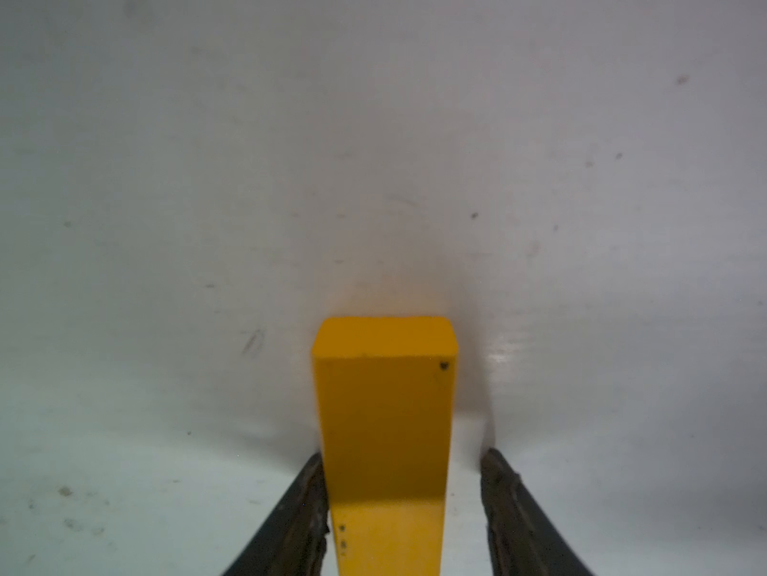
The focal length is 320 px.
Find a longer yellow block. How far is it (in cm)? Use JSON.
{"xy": [382, 361], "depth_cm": 6.4}
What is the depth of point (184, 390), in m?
0.083
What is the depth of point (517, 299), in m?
0.074
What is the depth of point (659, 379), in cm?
8.4
